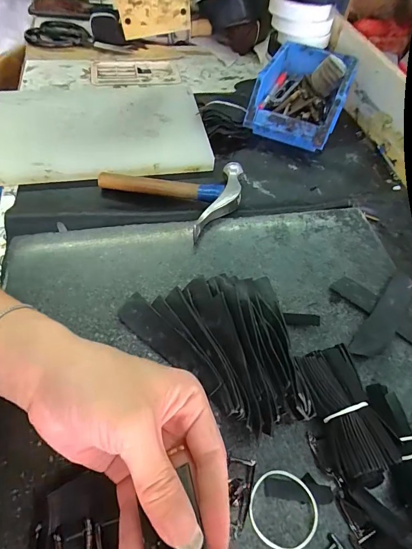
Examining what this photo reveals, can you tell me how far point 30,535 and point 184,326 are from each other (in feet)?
0.57

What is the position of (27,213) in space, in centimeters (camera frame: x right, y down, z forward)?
(-20.4, -7.0, 38.7)

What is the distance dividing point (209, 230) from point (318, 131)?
0.22 meters

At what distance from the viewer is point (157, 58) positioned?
621 mm

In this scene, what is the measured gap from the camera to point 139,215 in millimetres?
399

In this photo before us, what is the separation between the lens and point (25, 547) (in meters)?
0.21

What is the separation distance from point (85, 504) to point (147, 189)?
32.2 centimetres

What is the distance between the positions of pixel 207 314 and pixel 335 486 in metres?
0.16

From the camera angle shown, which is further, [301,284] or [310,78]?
[310,78]

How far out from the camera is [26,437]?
0.813ft

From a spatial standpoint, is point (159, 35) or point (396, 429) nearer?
point (396, 429)

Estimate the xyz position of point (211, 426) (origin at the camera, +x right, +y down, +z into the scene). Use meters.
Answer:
(0.003, 0.085, 0.189)

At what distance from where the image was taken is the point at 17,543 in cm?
21.5

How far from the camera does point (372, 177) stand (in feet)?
1.58

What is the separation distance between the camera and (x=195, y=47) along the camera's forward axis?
0.65 meters

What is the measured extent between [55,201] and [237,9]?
0.47m

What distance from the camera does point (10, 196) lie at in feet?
1.37

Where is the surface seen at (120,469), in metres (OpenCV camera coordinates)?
(-0.050, 0.115, 0.197)

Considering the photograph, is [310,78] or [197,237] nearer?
[197,237]

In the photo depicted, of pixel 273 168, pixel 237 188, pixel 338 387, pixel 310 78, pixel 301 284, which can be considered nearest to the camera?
pixel 338 387

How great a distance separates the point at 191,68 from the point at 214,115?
18.5 centimetres

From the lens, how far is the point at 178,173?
0.45m

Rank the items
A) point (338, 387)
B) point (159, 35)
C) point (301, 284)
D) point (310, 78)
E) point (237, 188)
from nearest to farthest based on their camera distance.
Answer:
1. point (338, 387)
2. point (301, 284)
3. point (237, 188)
4. point (310, 78)
5. point (159, 35)
